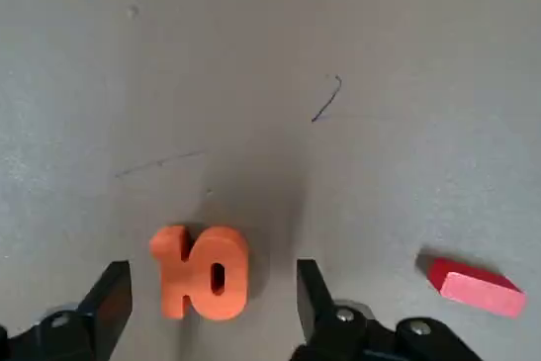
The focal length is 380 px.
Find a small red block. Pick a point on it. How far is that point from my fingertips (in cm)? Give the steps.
Where the fingertips would meet: at (216, 273), depth ~ 15.6 cm
Small red block: at (479, 288), depth ~ 14.8 cm
Forward = object depth - fingertip depth = 14.8 - 15.6 = -0.8 cm
Right of the fingertips ~ 10.3 cm
Down from the fingertips ~ 0.4 cm
Straight-line distance = sqrt(forward**2 + right**2 + down**2) = sqrt((-0.8)**2 + 10.3**2 + 0.4**2) = 10.3 cm
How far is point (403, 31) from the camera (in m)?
0.146
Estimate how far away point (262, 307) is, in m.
0.168
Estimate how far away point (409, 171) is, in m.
0.154
